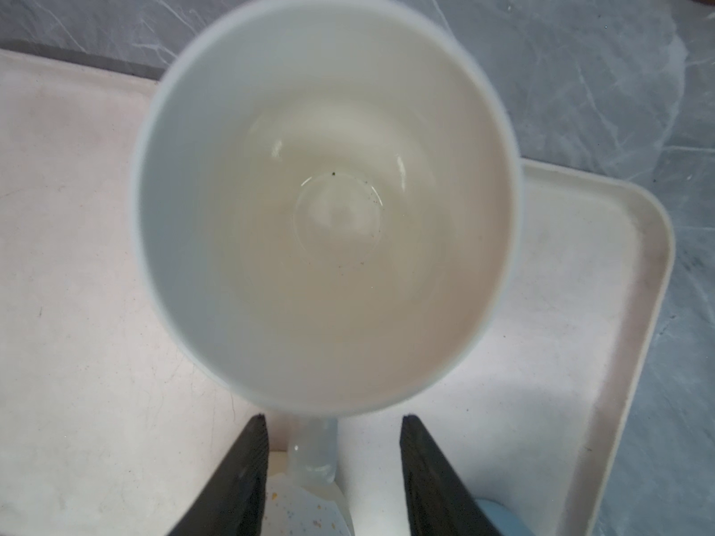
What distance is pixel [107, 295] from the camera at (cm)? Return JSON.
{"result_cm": 16.2}
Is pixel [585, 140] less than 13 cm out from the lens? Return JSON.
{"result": false}
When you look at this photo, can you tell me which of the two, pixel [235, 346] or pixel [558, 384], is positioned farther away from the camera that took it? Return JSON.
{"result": "pixel [558, 384]"}
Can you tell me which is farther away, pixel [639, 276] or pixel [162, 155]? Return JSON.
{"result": "pixel [639, 276]"}
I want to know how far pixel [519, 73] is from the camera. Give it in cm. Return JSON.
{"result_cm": 16.0}
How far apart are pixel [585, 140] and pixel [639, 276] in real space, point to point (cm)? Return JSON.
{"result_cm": 7.4}
